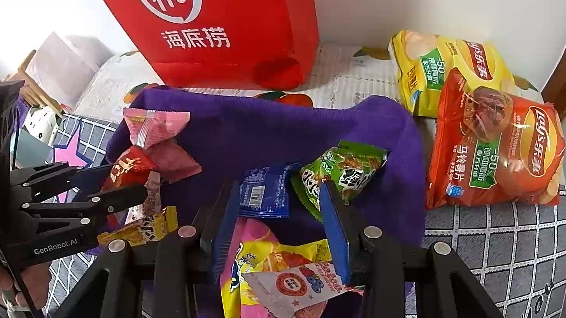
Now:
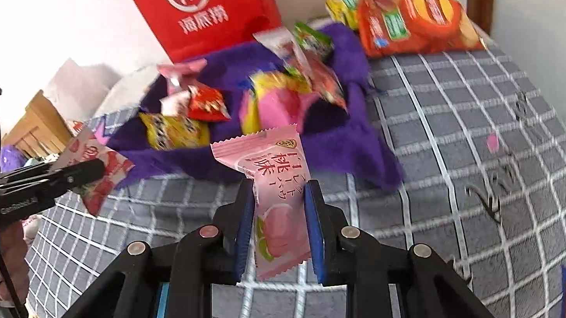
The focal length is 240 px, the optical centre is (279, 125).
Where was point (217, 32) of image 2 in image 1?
[215, 60]
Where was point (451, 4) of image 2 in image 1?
[556, 142]
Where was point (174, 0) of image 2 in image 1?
[149, 2]
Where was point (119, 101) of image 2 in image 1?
[98, 103]
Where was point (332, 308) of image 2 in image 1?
out of view
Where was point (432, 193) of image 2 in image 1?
out of view
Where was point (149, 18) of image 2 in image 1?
[121, 19]
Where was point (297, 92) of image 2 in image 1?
hidden
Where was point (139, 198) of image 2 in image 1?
hidden
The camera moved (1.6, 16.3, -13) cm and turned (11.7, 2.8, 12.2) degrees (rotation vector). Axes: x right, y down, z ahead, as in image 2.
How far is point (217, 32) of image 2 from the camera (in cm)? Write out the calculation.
Same point in image 1: (215, 60)
Lens distortion: too large to triangulate
Depth ≈ 39.5 cm
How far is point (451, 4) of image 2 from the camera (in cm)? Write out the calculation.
Same point in image 1: (556, 142)
Lens distortion: too large to triangulate
Depth ≈ 25.1 cm
